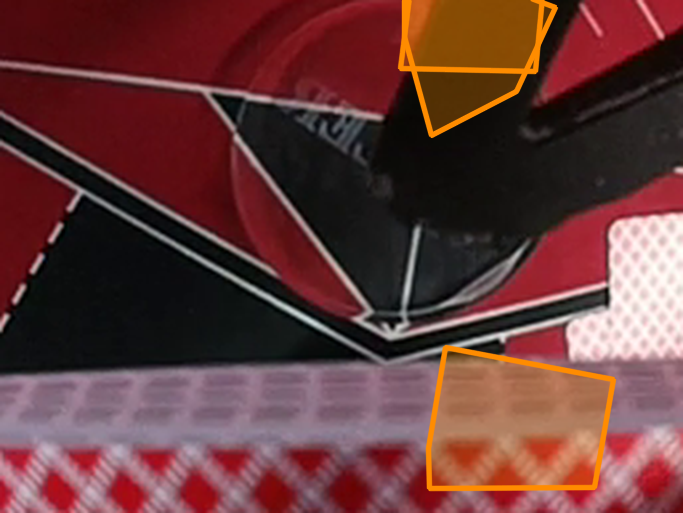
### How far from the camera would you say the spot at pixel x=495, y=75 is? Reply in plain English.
Somewhere near 81 millimetres.

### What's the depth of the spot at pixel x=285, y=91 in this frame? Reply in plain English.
161 millimetres or so.

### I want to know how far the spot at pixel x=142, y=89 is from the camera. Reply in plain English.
163 millimetres or so.

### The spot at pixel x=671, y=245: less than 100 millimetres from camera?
no

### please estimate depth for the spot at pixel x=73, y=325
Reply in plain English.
Around 175 millimetres.

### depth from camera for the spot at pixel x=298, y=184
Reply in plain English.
Estimated at 165 millimetres.

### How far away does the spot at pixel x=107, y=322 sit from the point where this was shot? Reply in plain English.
175 millimetres.

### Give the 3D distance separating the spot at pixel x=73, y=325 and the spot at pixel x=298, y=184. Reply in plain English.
About 54 millimetres, straight-line.

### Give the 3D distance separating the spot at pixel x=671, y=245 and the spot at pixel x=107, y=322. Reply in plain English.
Roughly 115 millimetres.

